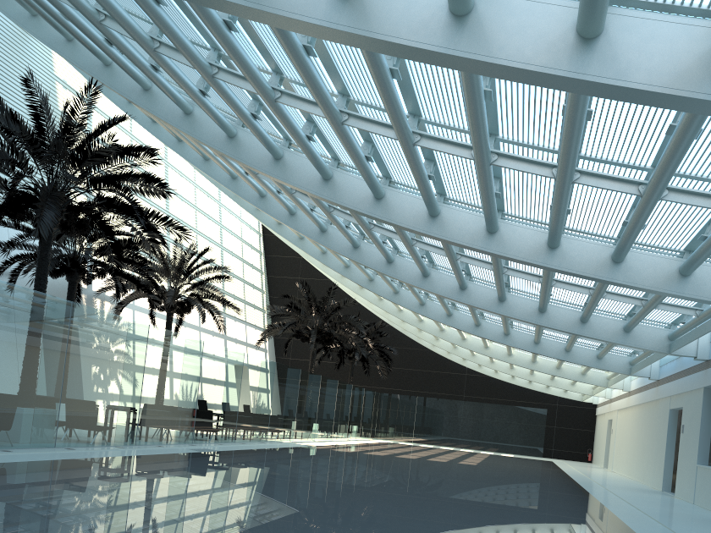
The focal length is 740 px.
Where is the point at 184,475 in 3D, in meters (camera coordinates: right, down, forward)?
(-2.61, 3.15, 10.81)

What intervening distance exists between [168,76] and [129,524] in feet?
30.3

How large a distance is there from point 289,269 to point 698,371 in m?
30.9

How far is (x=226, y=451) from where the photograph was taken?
1745 cm

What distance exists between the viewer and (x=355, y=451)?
968 inches

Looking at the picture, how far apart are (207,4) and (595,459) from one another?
36.4 m

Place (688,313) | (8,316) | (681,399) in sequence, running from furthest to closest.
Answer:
(681,399), (688,313), (8,316)

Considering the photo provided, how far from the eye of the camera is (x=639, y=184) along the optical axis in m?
8.60

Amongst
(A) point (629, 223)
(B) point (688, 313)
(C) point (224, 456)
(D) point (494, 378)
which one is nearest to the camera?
(A) point (629, 223)

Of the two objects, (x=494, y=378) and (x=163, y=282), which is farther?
(x=494, y=378)

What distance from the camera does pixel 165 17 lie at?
8.85 meters

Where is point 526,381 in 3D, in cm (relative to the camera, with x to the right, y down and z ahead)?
(947, 636, 4052)

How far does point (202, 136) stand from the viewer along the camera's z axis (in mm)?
13308

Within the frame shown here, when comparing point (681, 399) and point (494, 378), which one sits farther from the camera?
point (494, 378)

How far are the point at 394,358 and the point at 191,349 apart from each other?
25998 millimetres

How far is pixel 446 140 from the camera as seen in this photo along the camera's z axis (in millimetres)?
9142

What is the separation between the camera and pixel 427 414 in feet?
133

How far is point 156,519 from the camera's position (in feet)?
21.8

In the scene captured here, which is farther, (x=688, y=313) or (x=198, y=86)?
(x=688, y=313)

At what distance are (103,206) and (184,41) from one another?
5.76m

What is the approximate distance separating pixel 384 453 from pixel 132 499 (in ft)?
59.3

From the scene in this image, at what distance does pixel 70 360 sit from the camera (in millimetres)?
13165

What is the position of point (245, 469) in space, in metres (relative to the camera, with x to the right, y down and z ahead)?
(-2.03, 3.69, 13.11)
